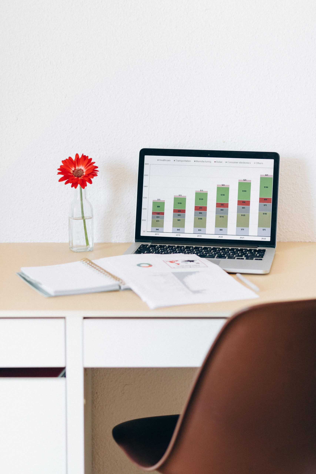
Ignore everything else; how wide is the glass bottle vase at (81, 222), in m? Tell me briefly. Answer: 0.06 metres or so.
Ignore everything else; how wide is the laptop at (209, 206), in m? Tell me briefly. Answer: 0.32 metres or so.
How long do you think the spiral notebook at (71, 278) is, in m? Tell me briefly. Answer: I'd put the spiral notebook at (71, 278) at 0.21 metres.
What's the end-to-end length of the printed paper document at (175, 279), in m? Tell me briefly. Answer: That's around 0.31 metres.
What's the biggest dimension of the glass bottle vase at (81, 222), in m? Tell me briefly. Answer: Somewhere around 0.15 metres.
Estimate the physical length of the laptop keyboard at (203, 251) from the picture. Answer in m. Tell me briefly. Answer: It comes to about 0.28 metres.
